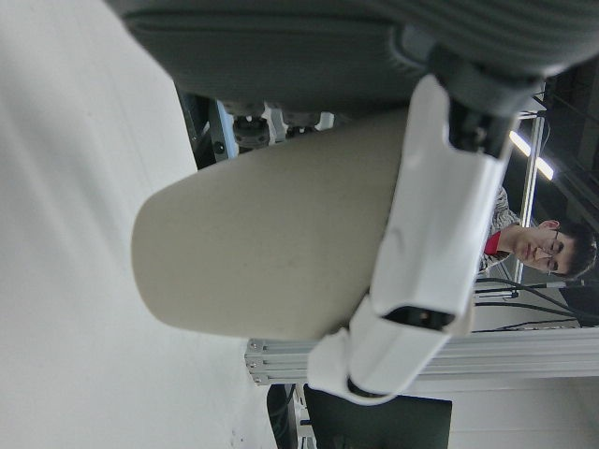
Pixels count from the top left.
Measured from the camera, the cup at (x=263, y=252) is 11.9 cm away.
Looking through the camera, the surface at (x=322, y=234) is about 11.2 cm away.
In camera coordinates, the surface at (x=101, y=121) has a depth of 32.2 cm.
